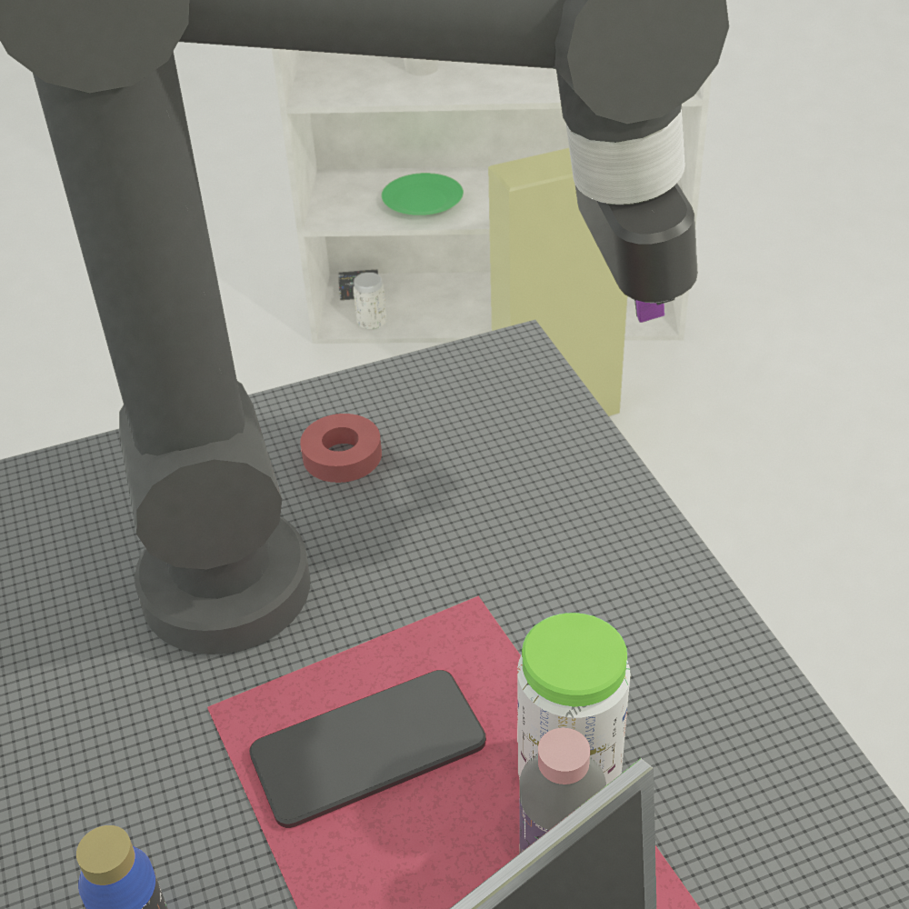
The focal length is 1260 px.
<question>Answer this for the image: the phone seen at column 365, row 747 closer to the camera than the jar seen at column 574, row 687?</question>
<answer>no</answer>
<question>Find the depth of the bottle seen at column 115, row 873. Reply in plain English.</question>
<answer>It's 70.3 centimetres away.</answer>
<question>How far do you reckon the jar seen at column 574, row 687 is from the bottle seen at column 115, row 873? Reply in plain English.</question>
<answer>Estimated: 28.0 centimetres.</answer>
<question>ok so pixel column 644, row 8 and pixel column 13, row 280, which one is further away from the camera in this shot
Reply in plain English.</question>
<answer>Pixel column 13, row 280.</answer>
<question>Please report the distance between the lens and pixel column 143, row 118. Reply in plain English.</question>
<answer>68.9 centimetres or so.</answer>
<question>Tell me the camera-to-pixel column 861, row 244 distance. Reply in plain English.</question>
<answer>It's roughly 285.7 centimetres from the lens.</answer>
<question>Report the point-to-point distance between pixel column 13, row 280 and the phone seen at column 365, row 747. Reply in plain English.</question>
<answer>Straight line: 229.9 centimetres.</answer>
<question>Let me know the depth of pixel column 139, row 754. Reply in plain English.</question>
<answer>Roughly 87.8 centimetres.</answer>
